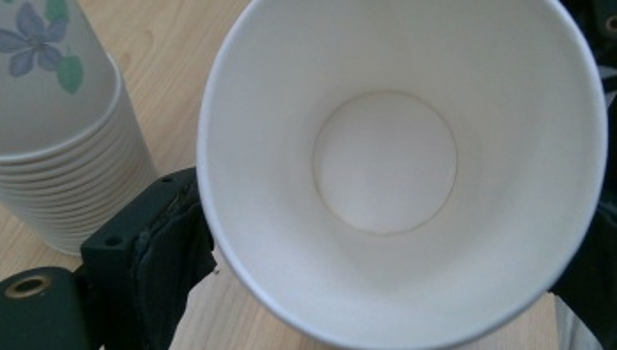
1. What distance separates pixel x=186, y=216 from the camera?
1) 80 mm 2) 38 mm 3) 18 mm
1)
2. Please determine whether pixel x=168, y=114 is closer to the camera than pixel x=87, y=168.
1) No 2) Yes
1)
3. For pixel x=27, y=243 and pixel x=29, y=133, whose distance to the camera is larger?
1) pixel x=29, y=133 2) pixel x=27, y=243
2)
4. Estimate the camera's range to pixel x=529, y=299.
1) 145 mm 2) 95 mm 3) 63 mm 4) 41 mm
3)
